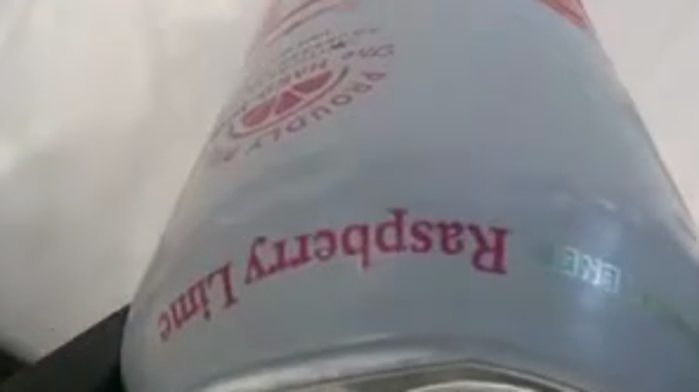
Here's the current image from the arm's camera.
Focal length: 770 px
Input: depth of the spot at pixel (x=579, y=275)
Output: ~0.068 metres
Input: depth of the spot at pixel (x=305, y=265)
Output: ~0.069 metres
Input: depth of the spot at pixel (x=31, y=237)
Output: ~0.250 metres
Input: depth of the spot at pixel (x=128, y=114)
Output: ~0.241 metres
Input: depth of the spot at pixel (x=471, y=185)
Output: ~0.072 metres
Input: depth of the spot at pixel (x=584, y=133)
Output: ~0.084 metres
